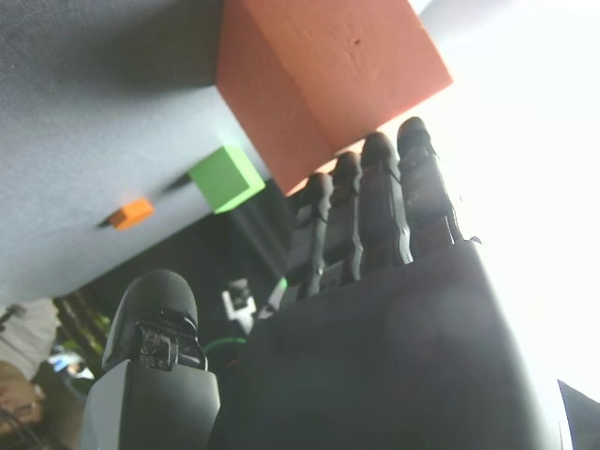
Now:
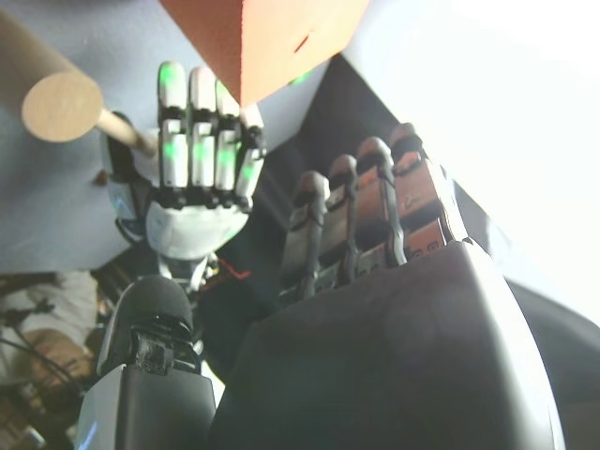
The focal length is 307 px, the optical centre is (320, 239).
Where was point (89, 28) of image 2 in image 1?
[152, 111]
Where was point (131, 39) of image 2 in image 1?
[182, 117]
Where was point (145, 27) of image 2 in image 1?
[197, 108]
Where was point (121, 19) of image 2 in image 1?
[180, 103]
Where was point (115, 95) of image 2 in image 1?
[152, 158]
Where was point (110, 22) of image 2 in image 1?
[170, 105]
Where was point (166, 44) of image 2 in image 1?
[209, 119]
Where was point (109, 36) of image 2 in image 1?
[166, 116]
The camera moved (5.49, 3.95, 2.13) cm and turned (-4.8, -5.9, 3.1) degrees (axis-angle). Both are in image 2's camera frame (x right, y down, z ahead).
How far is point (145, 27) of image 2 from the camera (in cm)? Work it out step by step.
In image 1: (197, 108)
Lens distortion: small
Without the rotation = (197, 108) rotated by (4.8, 5.9, -3.1) degrees = (221, 88)
Shift in x = 221 - 145 = 76 px
Pixels from centre = 221 - 320 = -99 px
Depth = (focal length × move right - pixels from centre × move ahead) / shift = (307 × 5.49 - (-99) × 2.13) / 76 = (1685.43 - (-210.87)) / 76 = 1896.3 / 76 = 25.0 cm
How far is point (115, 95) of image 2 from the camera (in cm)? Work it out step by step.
In image 1: (152, 158)
Lens distortion: small
Without the rotation = (152, 158) rotated by (4.8, 5.9, -3.1) degrees = (183, 143)
Shift in x = 183 - 115 = 68 px
Pixels from centre = 183 - 320 = -137 px
Depth = (focal length × move right - pixels from centre × move ahead) / shift = (307 × 5.49 - (-137) × 2.13) / 68 = (1685.43 - (-291.81)) / 68 = 1977.24 / 68 = 29.1 cm
